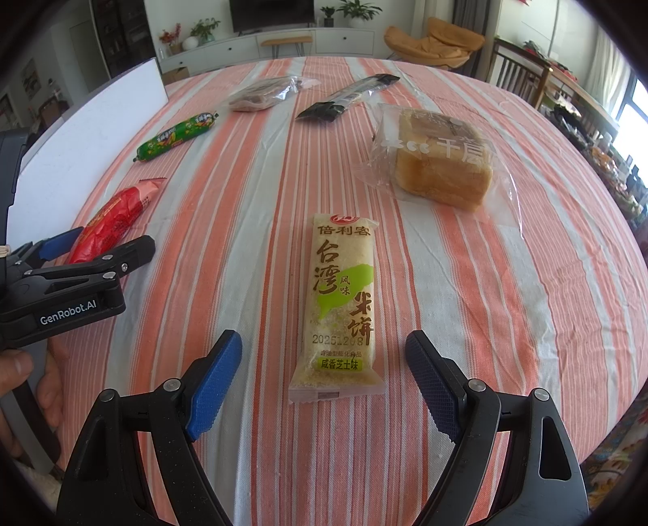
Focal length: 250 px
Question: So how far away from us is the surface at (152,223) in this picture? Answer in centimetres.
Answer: 16.1 cm

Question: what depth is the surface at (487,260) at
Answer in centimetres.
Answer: 13.8 cm

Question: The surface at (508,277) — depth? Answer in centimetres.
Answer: 13.1 cm

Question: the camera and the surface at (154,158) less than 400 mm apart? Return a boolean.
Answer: true

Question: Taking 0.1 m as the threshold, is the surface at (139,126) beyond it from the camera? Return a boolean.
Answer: true

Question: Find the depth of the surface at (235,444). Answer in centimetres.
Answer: 9.1 cm

